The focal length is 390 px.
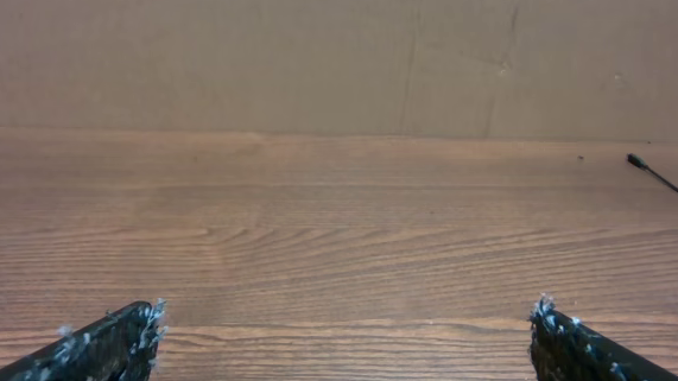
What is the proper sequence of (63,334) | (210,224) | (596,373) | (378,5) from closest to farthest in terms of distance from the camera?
(596,373) → (63,334) → (210,224) → (378,5)

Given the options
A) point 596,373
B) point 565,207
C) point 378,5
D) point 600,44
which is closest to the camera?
point 596,373

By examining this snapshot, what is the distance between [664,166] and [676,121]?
0.137m

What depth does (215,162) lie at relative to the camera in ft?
1.721

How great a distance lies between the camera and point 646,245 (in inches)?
15.93

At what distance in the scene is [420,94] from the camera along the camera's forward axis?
60.5 cm

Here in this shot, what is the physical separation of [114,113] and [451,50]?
520 millimetres

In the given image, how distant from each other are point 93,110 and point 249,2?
0.957 feet

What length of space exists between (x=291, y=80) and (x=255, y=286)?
353 millimetres

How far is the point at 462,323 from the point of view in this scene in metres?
0.307

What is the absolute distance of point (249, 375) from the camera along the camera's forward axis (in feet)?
0.861

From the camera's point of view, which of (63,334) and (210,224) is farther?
(210,224)

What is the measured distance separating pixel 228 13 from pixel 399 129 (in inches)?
12.08

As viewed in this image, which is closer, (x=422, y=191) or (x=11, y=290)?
(x=11, y=290)

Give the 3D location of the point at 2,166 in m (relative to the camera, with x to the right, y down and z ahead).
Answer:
(-0.419, -0.030, 0.490)

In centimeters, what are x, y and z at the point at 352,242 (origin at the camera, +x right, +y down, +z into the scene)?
(1.4, 5.3, 39.0)

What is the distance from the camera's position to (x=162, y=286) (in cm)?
32.8

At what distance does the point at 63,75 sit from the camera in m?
0.564

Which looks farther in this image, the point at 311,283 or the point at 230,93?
the point at 230,93

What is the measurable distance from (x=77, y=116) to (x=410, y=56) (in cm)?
51.3

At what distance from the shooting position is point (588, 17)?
558 millimetres

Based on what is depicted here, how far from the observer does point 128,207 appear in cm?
42.5

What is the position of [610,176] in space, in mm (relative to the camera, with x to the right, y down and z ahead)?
(394, -21, 543)
